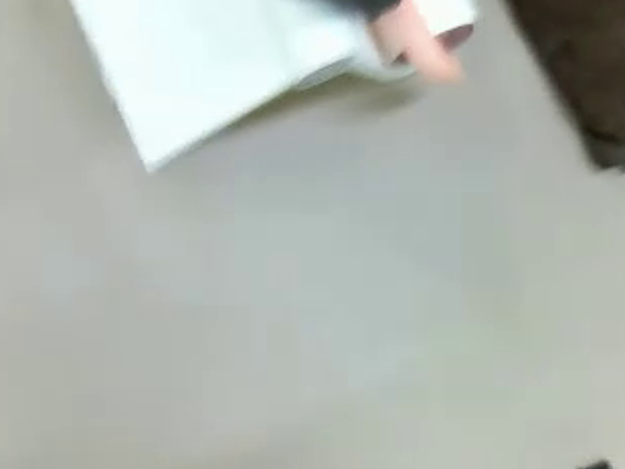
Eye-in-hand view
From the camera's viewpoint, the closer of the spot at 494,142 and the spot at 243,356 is the spot at 243,356.
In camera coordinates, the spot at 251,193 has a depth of 0.33 metres.
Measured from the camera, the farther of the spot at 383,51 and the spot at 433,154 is the spot at 433,154.
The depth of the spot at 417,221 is 0.35 metres.
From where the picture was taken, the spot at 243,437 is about 0.31 metres away.
